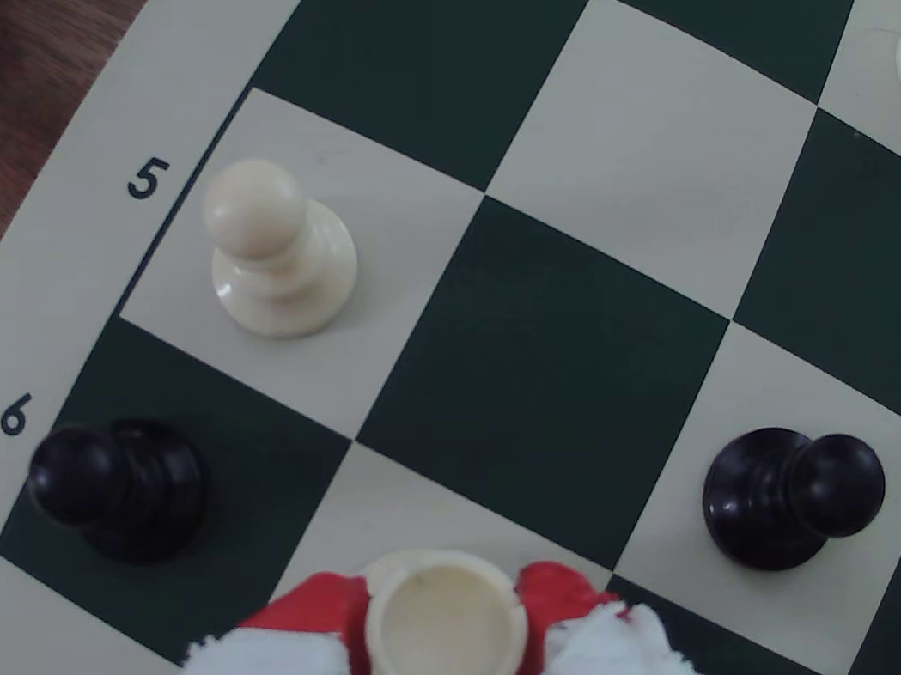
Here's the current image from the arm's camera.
From the viewpoint of someone looking back toward the camera, is the green square left of the cream pawn @ (278, 248)?
yes
Seen from the reverse side of a transparent slide of this photo, which side of the cream pawn @ (278, 248) is the green square on: left or right?
left
If the left and right halves of the photo were swapped, would the black pawn @ (115, 486) end up in the right half?
yes
If this photo were flipped upside down, would the black pawn @ (115, 486) appear above the cream pawn @ (278, 248)?
yes
